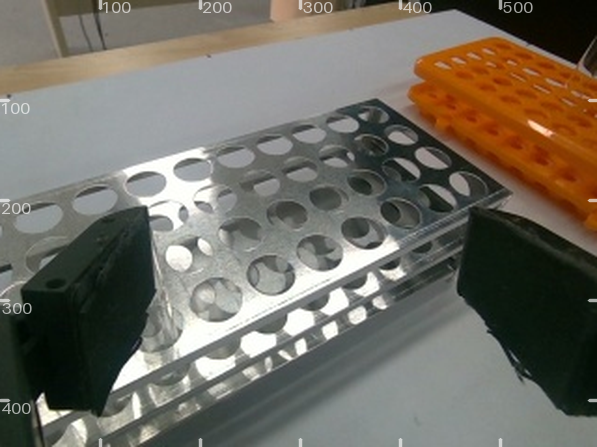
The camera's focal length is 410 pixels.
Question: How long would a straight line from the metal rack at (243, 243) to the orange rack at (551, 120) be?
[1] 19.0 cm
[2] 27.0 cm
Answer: 2

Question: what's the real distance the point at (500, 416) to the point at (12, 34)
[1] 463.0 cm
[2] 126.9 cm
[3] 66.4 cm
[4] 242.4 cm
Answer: 4

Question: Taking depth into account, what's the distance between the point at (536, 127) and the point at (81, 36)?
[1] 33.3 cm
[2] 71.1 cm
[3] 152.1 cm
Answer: 3

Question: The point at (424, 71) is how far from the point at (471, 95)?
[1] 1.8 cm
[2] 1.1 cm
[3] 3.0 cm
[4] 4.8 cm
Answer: 4

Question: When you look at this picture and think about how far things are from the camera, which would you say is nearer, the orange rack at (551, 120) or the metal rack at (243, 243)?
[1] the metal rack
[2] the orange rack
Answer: 1

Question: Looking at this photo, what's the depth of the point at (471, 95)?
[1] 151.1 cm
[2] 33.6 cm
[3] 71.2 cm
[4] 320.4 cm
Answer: 2

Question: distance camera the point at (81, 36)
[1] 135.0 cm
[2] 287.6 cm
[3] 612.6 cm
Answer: 1

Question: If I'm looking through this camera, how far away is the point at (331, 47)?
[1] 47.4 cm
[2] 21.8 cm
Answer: 1

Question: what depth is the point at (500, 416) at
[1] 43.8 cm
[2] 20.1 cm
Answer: 2

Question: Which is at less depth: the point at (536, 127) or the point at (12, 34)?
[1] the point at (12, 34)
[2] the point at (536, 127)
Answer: 2

